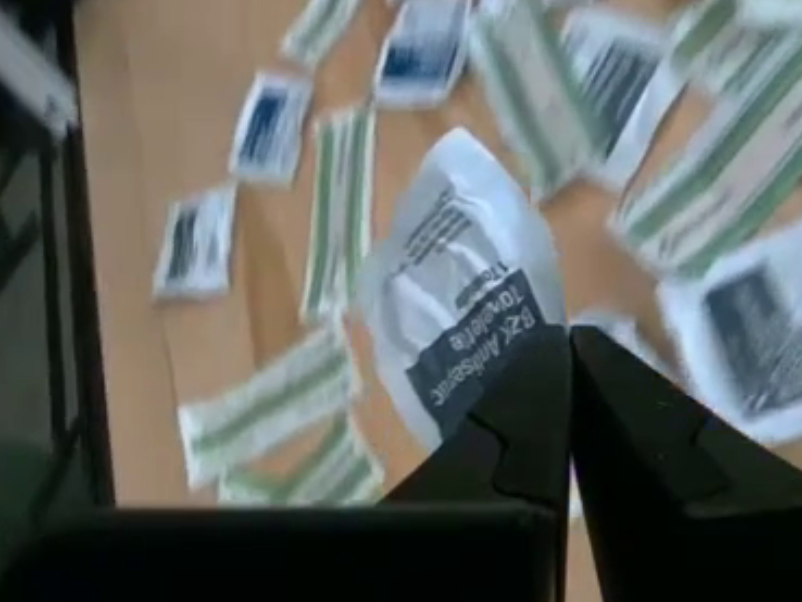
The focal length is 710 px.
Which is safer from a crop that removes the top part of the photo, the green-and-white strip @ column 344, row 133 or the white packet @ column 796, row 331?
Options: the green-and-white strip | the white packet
the white packet
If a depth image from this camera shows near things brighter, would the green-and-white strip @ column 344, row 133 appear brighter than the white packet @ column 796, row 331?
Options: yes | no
no
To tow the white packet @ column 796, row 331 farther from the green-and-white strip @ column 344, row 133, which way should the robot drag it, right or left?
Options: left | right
right
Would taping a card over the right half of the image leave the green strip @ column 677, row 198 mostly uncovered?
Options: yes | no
no
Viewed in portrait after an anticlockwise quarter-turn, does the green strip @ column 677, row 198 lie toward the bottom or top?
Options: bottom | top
top
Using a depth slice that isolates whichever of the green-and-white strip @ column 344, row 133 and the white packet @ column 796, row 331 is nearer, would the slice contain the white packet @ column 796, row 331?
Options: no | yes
yes
